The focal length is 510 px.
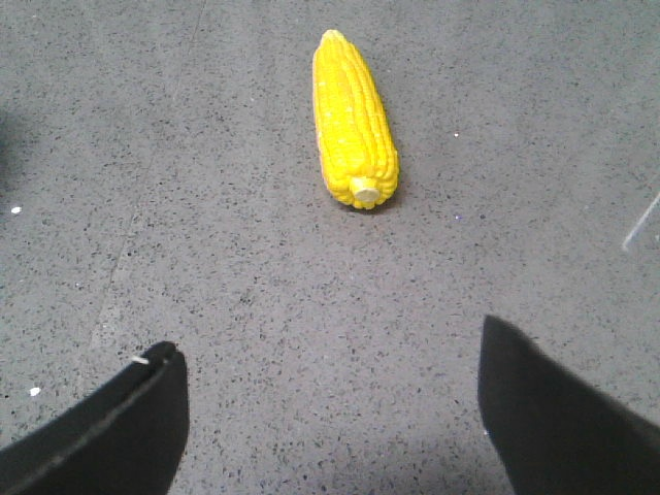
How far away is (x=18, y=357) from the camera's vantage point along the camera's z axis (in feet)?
0.929

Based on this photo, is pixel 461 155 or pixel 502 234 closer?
pixel 502 234

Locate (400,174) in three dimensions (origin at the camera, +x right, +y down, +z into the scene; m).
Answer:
(0.053, -0.044, 0.367)

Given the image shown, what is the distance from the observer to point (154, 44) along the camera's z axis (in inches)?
17.76

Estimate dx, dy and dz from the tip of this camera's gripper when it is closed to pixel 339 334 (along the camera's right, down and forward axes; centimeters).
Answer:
(0.5, 2.5, 17.7)

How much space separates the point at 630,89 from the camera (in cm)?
42.7

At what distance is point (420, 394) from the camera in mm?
274

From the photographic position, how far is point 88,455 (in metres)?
0.073

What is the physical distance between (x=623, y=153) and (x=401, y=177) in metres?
0.170

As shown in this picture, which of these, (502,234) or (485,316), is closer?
(485,316)

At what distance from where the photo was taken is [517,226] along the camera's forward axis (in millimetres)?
341

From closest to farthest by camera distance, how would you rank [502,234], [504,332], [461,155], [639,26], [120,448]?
[120,448], [504,332], [502,234], [461,155], [639,26]

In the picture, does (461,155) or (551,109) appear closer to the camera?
(461,155)

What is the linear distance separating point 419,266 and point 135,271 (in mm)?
177

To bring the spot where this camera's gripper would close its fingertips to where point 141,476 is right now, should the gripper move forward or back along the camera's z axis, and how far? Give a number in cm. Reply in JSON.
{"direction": "back", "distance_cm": 2.5}

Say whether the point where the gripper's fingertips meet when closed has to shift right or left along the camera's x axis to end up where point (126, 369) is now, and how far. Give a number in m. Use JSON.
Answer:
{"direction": "left", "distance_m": 0.042}

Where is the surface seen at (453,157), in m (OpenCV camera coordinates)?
(0.094, -0.058, 0.378)

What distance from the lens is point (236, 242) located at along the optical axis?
12.99 inches

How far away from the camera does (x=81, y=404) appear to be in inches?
3.40

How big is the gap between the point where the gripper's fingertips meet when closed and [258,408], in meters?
0.168

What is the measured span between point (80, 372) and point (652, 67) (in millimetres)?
500

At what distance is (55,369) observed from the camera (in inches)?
11.01

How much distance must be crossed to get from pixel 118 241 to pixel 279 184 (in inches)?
4.46

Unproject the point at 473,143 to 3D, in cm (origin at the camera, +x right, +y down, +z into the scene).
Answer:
(11.2, -7.0, 38.7)

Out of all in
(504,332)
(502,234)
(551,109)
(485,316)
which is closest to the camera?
(504,332)

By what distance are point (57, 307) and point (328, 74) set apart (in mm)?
235

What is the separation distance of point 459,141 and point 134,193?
0.788ft
